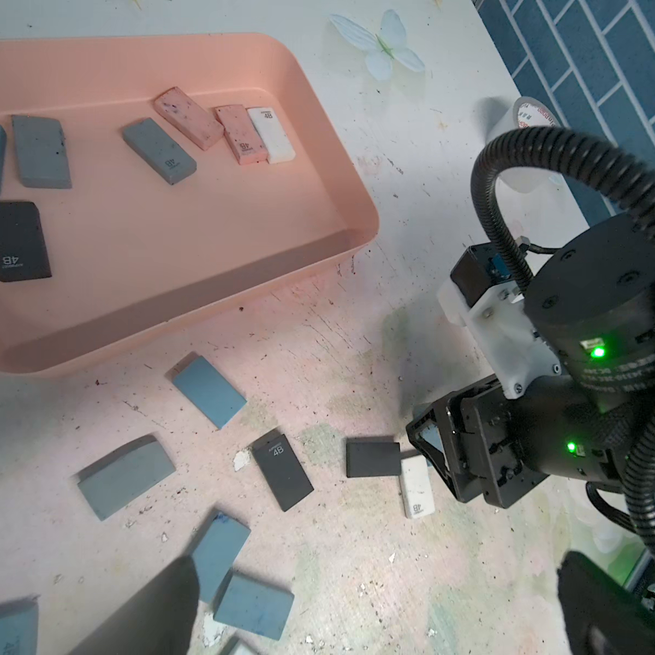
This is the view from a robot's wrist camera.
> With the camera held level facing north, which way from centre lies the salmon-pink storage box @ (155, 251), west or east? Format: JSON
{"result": "west"}
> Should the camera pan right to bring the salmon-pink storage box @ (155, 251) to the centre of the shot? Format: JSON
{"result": "no"}
